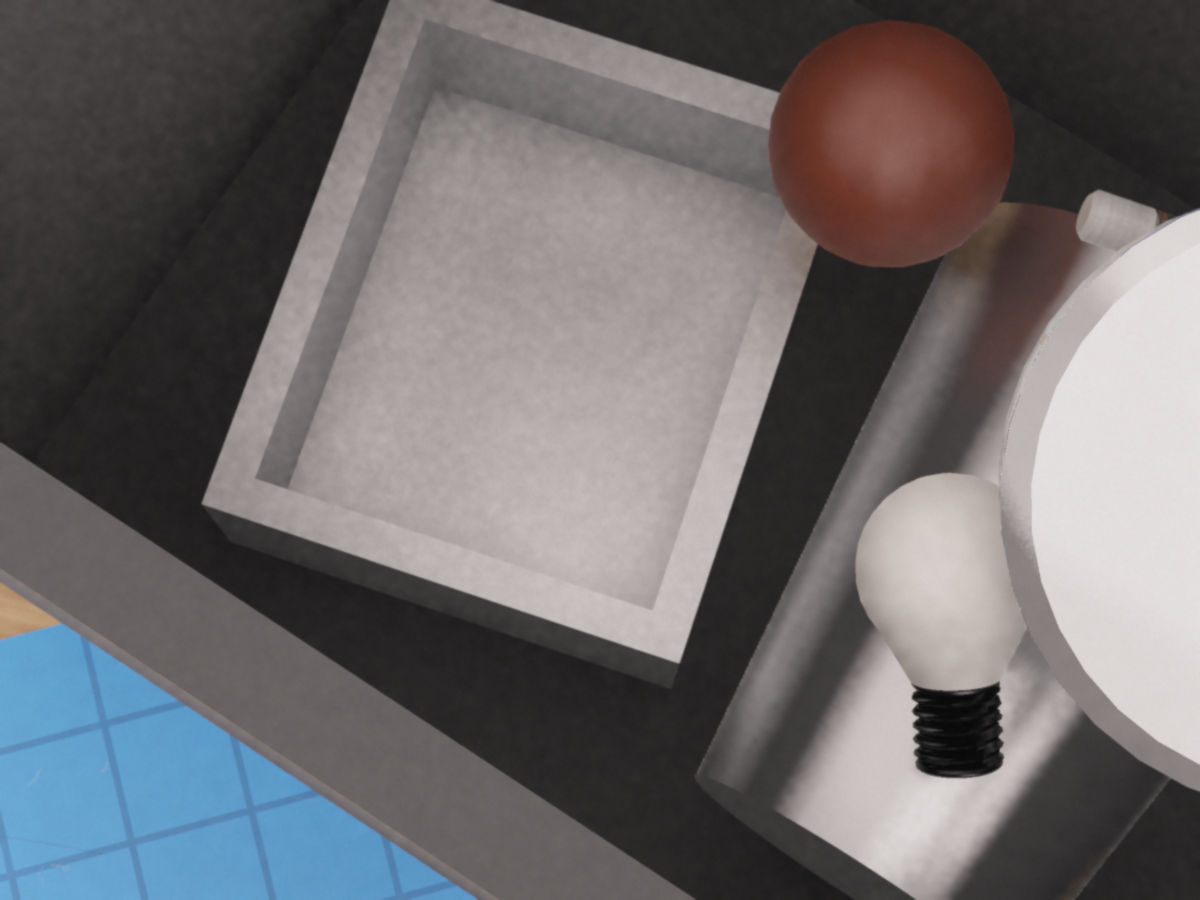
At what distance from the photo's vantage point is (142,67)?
0.421 m

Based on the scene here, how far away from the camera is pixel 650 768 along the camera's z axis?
1.570 feet

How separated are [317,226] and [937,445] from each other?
120 mm

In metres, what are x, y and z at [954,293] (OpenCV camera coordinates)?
(0.060, -0.026, 0.433)

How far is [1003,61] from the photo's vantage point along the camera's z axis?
0.494 m

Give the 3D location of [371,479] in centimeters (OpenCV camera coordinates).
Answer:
(-4.3, 0.6, 48.6)

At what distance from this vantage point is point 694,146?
1.595ft

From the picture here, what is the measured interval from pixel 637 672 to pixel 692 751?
1.9cm

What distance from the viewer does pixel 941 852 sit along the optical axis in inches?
15.80

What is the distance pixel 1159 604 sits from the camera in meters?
0.344

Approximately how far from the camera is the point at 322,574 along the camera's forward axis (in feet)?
1.593

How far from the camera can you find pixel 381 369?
491 mm

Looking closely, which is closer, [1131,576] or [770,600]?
[1131,576]

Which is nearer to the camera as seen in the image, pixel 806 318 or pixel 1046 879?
pixel 1046 879

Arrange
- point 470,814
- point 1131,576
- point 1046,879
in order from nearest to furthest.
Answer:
point 470,814 < point 1131,576 < point 1046,879

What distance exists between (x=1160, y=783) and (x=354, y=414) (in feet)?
0.543

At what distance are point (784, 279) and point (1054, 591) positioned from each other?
126 mm
